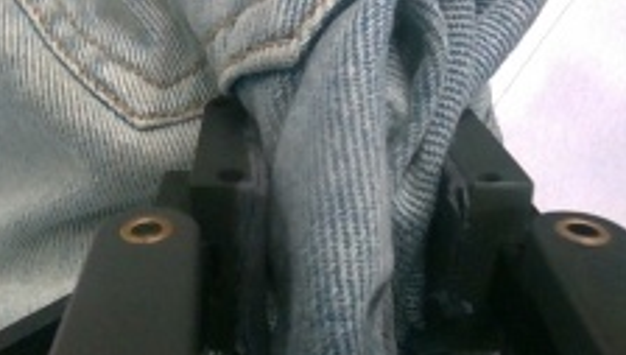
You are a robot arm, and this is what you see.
> Which is the more distant of the spot at (x=535, y=303) and the spot at (x=585, y=157)?
spot at (x=585, y=157)
> What's the camera's distance to the spot at (x=543, y=252), in inches? Round it. Leave out the unit.
3
> Between the spot at (x=18, y=65) and the spot at (x=317, y=199), which is further from where the shot was taken?
spot at (x=18, y=65)
